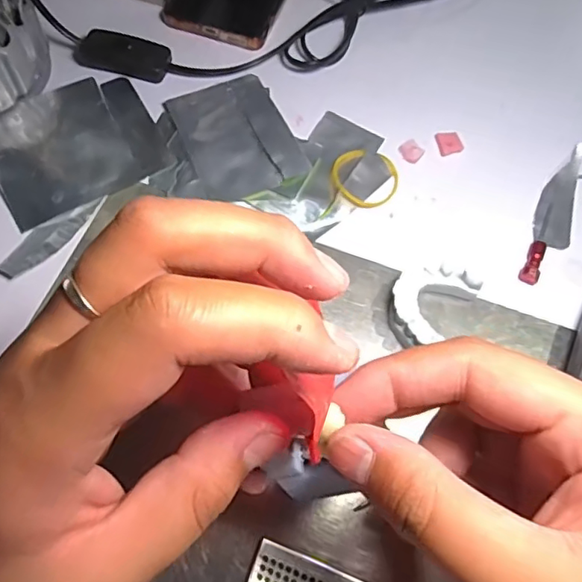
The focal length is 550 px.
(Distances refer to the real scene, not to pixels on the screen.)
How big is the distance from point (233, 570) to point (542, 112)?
1.075ft

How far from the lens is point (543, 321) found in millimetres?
312

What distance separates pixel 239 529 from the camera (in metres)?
0.261

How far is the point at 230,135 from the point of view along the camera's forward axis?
33.9cm

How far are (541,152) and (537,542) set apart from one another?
0.887ft

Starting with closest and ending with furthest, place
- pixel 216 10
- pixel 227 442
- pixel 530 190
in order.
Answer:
pixel 227 442, pixel 530 190, pixel 216 10

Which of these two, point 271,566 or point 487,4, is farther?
point 487,4

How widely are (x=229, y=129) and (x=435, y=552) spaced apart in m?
0.262

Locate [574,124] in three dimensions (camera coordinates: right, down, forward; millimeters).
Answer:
(184, -110, 364)

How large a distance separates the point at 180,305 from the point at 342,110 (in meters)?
0.277

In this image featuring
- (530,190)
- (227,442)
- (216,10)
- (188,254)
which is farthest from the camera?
(216,10)

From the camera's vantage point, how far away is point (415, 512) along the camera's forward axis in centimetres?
16.0

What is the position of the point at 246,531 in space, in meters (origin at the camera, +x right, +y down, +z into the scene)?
(-0.021, 0.106, 0.261)

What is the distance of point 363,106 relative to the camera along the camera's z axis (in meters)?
0.365

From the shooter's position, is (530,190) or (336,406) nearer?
(336,406)

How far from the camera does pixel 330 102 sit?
0.363 m

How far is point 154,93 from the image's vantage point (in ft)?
1.165

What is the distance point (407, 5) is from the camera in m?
0.394

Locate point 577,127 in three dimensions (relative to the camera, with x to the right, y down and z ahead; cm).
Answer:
(18.5, -10.7, 36.3)

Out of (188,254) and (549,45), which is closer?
(188,254)

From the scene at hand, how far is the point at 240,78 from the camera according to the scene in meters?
0.360

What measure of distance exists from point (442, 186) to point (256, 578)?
23.4 centimetres

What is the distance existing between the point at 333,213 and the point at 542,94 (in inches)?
7.00
